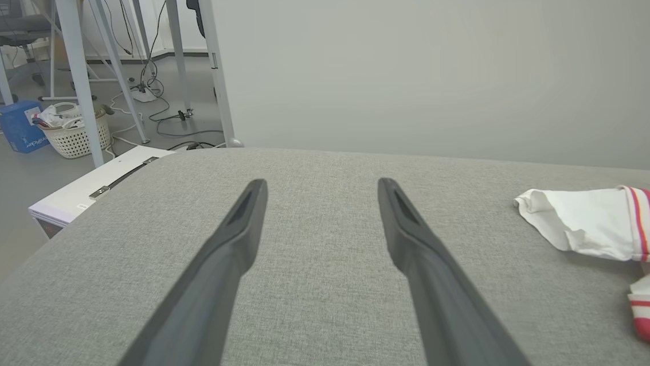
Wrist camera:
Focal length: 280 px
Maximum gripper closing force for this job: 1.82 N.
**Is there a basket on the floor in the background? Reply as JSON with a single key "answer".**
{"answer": "yes"}

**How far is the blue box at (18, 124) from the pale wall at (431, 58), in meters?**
Approximately 1.588 m.

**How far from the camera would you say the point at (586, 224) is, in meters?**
Roughly 0.264 m.

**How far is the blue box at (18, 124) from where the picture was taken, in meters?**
Somewhere near 1.054 m.

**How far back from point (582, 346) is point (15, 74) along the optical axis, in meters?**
Just about 1.495 m.

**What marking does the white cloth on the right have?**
Coloured stripes, mostly red

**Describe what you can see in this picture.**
Two grey gripper fingers extend over a grey fabric-like surface with a striped white cloth on the right, while a pale panel, a basket, a blue box and cables are visible behind.

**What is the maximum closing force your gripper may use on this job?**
The maximum closing force for this job is 1.82 N.

